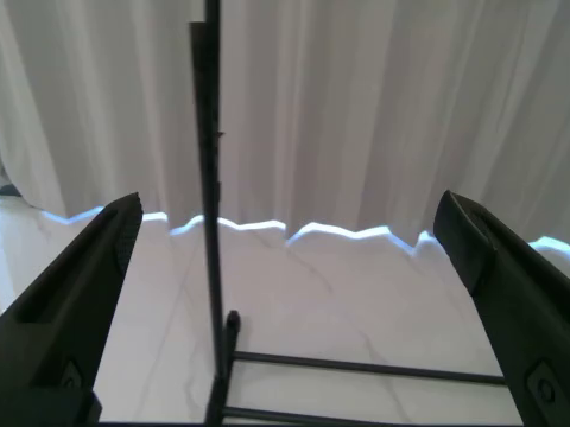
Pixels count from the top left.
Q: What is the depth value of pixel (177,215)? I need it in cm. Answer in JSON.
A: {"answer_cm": 134.6}
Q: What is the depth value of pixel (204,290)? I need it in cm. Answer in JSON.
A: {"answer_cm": 111.3}
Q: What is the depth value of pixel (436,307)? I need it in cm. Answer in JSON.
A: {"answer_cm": 113.0}
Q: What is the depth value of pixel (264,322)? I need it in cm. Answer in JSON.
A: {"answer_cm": 103.7}
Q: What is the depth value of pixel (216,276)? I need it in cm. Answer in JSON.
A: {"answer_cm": 59.2}
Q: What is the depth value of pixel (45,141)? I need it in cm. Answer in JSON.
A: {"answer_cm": 120.3}
